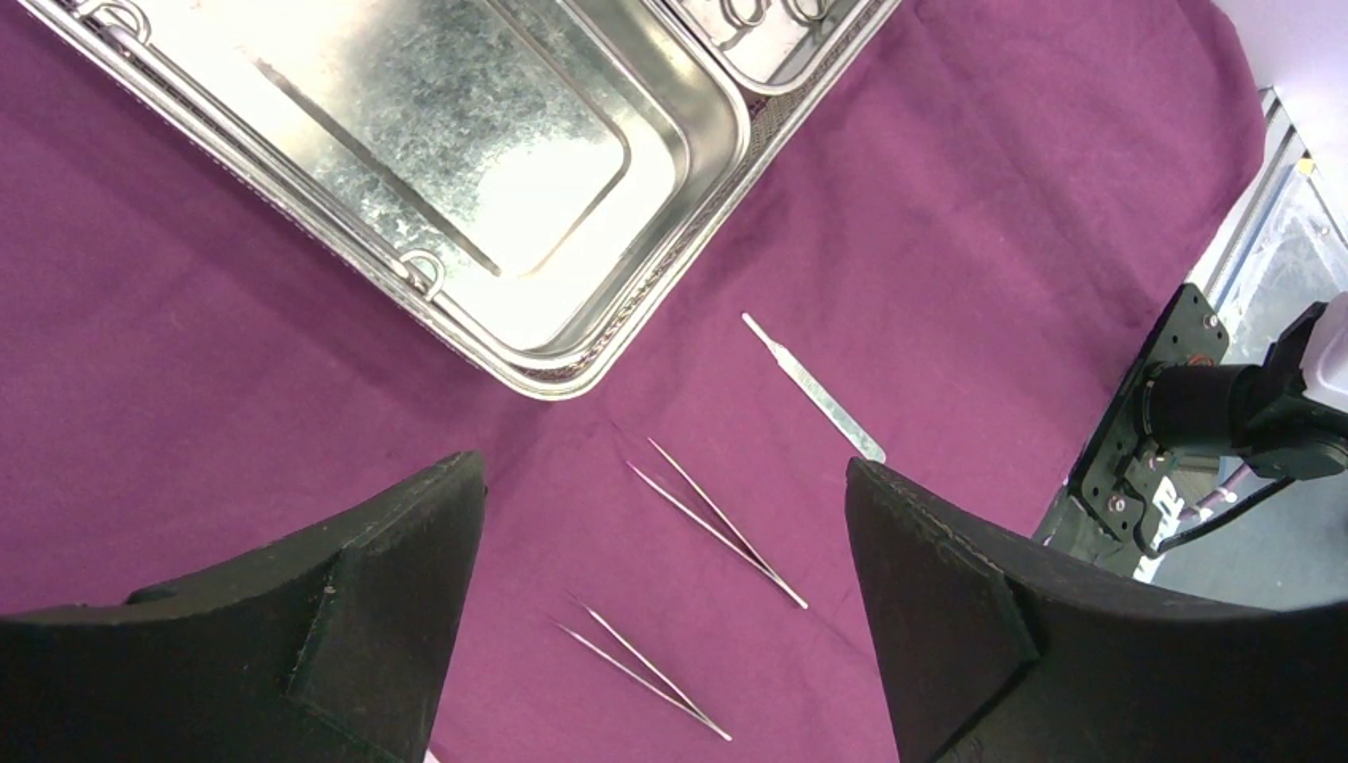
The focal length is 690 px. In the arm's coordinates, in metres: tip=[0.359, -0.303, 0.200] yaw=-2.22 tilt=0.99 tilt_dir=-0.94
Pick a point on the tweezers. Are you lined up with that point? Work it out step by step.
Tweezers: pixel (741, 547)
Where the gripper would land, going straight down: (513, 447)
Error right in the picture ≈ 0.119 m
Error up in the picture ≈ -0.054 m
Picture right, in the arm's axes = (cos(yaw), sin(yaw)) = (cos(-2.22), sin(-2.22)) = (-0.605, -0.797)
Picture up, in the arm's axes = (-sin(yaw), cos(yaw)) = (0.797, -0.605)
Move = error right × picture right + error up × picture up = 0.119 × (-0.605, -0.797) + (-0.054) × (0.797, -0.605) = (-0.115, -0.062) m
New position = tip + move = (0.359, -0.303) + (-0.115, -0.062) = (0.244, -0.365) m
Distance to move = √((-0.115)² + (-0.062)²) = 0.131 m
Lined up (within 0.02 m)? 0.131 ≥ 0.02, so no
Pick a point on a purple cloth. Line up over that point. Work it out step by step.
Purple cloth: pixel (957, 247)
Where the gripper would land, going straight down: (513, 447)
Error right in the picture ≈ 0.271 m
Error up in the picture ≈ 0.119 m
Picture right, in the arm's axes = (cos(yaw), sin(yaw)) = (cos(-2.22), sin(-2.22)) = (-0.605, -0.797)
Picture up, in the arm's axes = (-sin(yaw), cos(yaw)) = (0.797, -0.605)
Move = error right × picture right + error up × picture up = 0.271 × (-0.605, -0.797) + 0.119 × (0.797, -0.605) = (-0.069, -0.288) m
New position = tip + move = (0.359, -0.303) + (-0.069, -0.288) = (0.290, -0.591) m
Distance to move = √((-0.069)² + (-0.288)²) = 0.296 m
Lined up before moving (within 0.02 m)? 0.296 ≥ 0.02, so no
